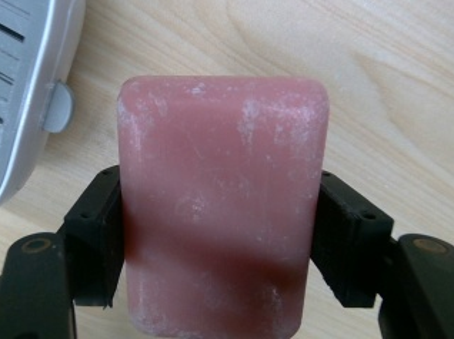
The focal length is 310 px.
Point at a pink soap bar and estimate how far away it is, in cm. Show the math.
Location: (222, 134)
Opposite edges: (124, 207), (314, 207)
Size in the image = 314 - 124 = 190 px
Actual size ≈ 4.7 cm
Depth = focal length · actual size / size in the image = 310 · 4.7 / 190 = 7.7 cm
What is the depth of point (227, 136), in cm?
7.0
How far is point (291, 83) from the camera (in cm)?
7.0
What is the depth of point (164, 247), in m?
0.078
